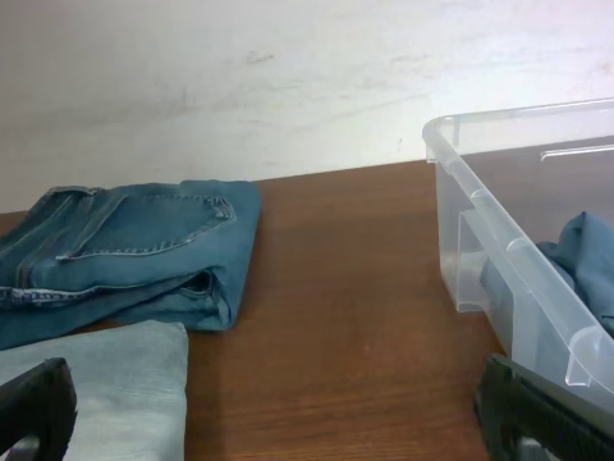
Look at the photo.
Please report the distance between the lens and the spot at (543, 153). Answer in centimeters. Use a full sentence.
The spot at (543, 153) appears at a camera distance of 35.5 centimeters.
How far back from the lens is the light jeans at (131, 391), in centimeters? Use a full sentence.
The light jeans at (131, 391) lies at roughly 25.3 centimeters from the camera.
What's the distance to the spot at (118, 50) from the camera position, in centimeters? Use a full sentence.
The spot at (118, 50) has a depth from the camera of 52.7 centimeters.
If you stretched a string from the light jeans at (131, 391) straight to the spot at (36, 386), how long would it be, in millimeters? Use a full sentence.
The distance separating the light jeans at (131, 391) and the spot at (36, 386) is roughly 198 millimeters.
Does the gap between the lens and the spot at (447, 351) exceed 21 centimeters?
yes
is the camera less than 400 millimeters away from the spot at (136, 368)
yes
